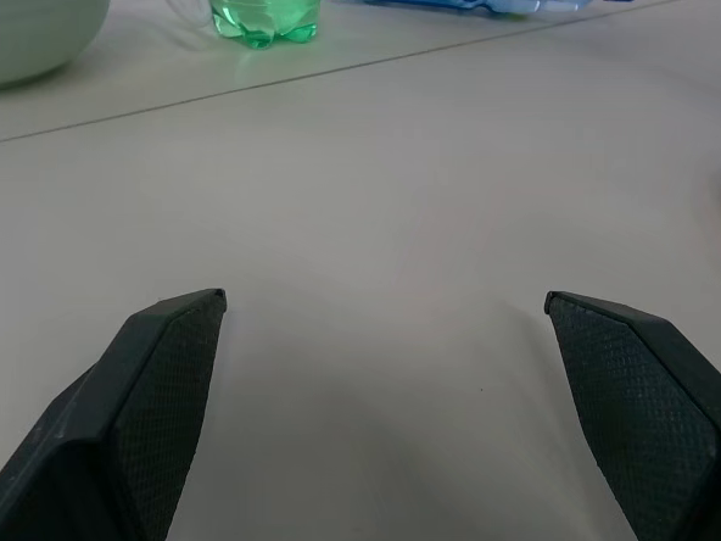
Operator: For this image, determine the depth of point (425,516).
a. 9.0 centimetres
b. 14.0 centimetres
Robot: a
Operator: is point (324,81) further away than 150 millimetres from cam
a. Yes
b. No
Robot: a
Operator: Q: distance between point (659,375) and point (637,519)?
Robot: 2.1 centimetres
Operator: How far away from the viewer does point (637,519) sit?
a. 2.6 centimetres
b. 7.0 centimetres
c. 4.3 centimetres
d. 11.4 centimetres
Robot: b
